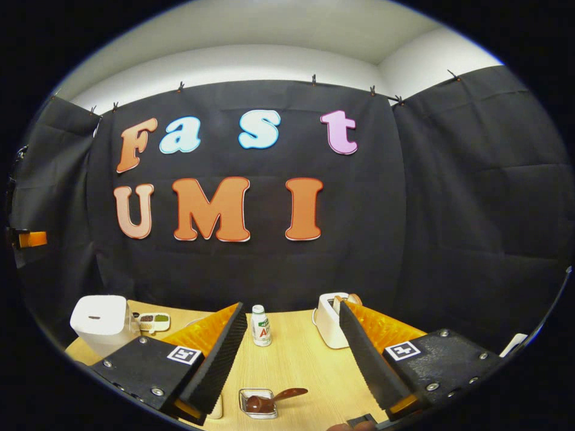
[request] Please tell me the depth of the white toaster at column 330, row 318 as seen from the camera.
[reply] roughly 20.2 inches
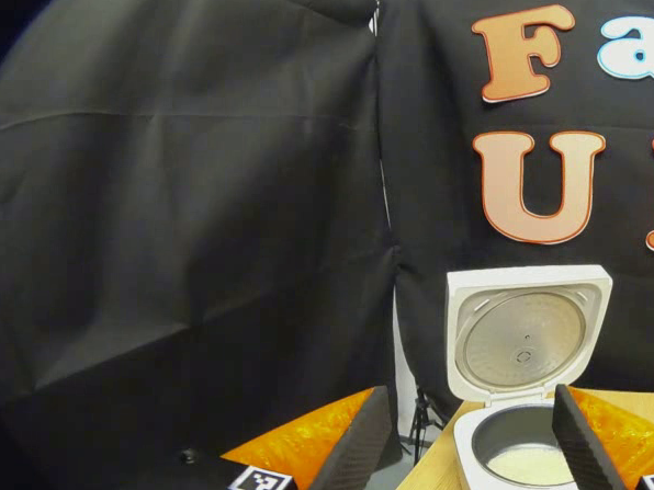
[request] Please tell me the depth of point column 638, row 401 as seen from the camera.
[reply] roughly 18.3 inches
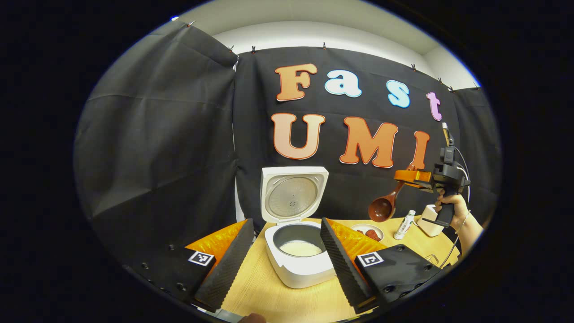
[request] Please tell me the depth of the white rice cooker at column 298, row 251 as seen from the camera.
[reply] roughly 18.0 inches
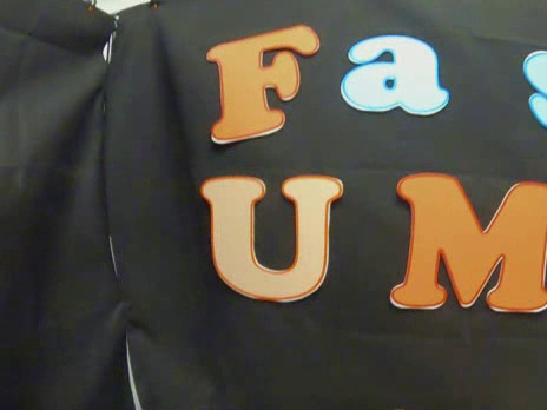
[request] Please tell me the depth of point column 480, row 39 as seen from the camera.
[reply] roughly 27.5 inches
